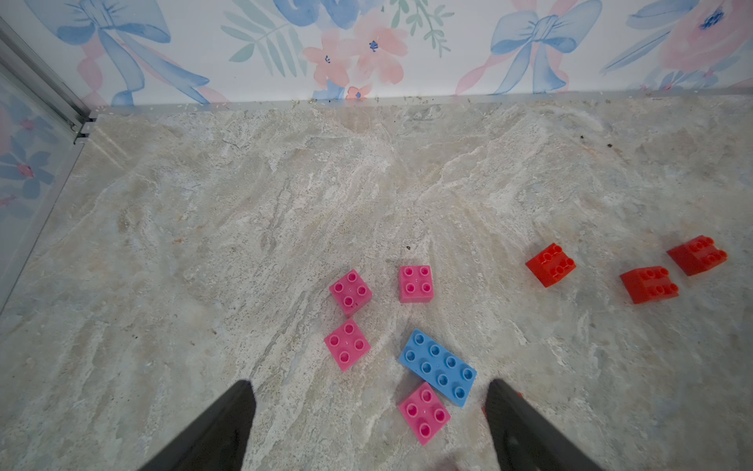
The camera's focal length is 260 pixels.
Question: Left or right: which way does the blue brick at 430,360 travel to reach the long red block at 649,285 in this shot?
1: left
2: right
Answer: 2

Question: Vertically in the frame, which direction is the long red block at 649,285 from the blue brick at 430,360: down or up?
1: down
2: up
Answer: 2

